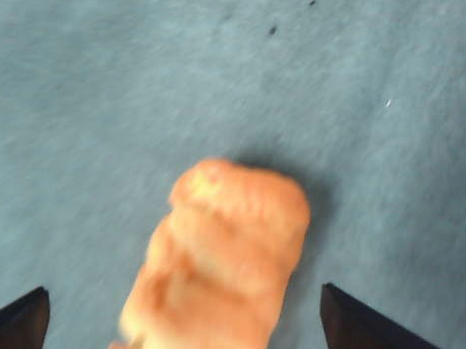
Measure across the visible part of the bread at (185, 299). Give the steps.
True span ≈ 5.5 cm
Opposite edges: (134, 284), (275, 326)
Apparent span = √((275 − 134)² + (326 − 284)²) = 147 px
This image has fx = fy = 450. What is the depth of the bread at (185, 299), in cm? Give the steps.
Distance from the camera = focal length × true span ÷ apparent span = 450 × 5.5 ÷ 147 = 16.8 cm
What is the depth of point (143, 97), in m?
0.223
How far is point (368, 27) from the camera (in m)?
0.203
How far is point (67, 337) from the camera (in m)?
0.206
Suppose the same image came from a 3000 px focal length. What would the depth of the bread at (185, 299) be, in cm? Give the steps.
Distance from the camera = focal length × true span ÷ apparent span = 3000 × 5.5 ÷ 147 = 112.2 cm
